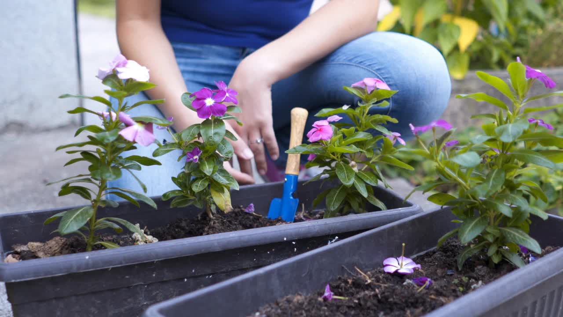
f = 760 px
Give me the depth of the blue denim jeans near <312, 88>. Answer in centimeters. Measured from the camera, the blue denim jeans near <312, 88> is 127.1 cm away.
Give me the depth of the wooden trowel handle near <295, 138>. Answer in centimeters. Measured from the camera, the wooden trowel handle near <295, 138> is 109.6 cm away.
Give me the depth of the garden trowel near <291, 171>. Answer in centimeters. Measured from the camera, the garden trowel near <291, 171> is 111.0 cm away.
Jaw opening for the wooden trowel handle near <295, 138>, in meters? From the image, the width of the wooden trowel handle near <295, 138> is estimated at 0.019 m.
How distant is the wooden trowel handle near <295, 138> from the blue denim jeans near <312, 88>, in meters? The straight-line distance between the blue denim jeans near <312, 88> and the wooden trowel handle near <295, 138> is 0.198 m.
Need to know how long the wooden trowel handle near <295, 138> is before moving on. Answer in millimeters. Measured along its longest side, the wooden trowel handle near <295, 138> is about 97 mm.
